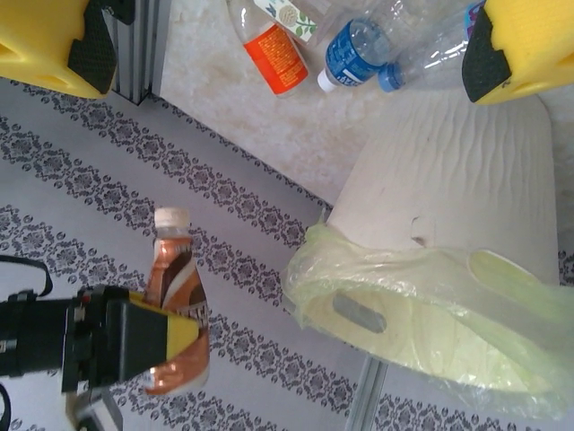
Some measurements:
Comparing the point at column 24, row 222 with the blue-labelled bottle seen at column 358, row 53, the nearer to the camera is the blue-labelled bottle seen at column 358, row 53.
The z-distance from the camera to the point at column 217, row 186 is 76.9 cm.
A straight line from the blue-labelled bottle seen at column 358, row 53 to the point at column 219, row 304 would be 52.1 cm long.
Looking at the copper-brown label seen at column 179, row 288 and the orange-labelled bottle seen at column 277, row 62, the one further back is the orange-labelled bottle.
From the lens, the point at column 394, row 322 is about 49.3 cm away.
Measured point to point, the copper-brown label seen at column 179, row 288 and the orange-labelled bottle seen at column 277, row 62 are 29.3 cm apart.
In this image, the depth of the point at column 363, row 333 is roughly 48.4 cm.
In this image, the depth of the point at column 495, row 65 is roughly 8.0 cm.
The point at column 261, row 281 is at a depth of 74.6 cm.
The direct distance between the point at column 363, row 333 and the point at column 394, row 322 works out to 4.7 cm.
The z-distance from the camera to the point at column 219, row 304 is 69.6 cm.
